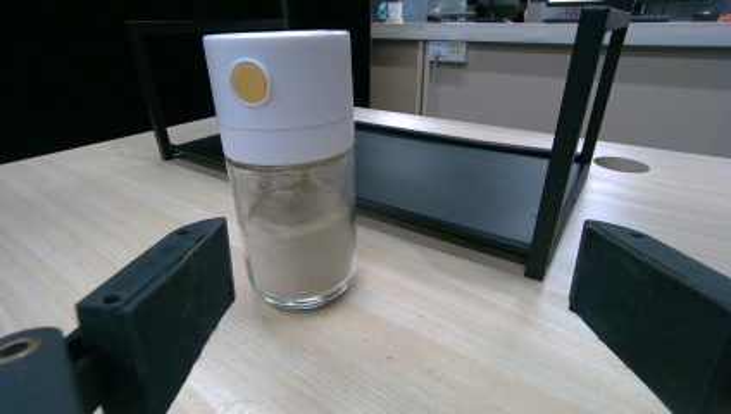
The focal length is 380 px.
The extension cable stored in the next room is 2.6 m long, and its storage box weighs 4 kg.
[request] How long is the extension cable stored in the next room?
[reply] 2.6 m
[request] Of the two, the shaker at (290,169) and the point at (133,54), which is closest to the camera?
[reply] the shaker at (290,169)
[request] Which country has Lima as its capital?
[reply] Peru
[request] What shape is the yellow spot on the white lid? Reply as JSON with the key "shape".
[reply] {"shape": "round"}
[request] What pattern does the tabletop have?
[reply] The tabletop has a light wood-grain pattern.
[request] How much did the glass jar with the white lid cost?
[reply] The photo doesn't show a price, so I can't tell how much the jar cost.
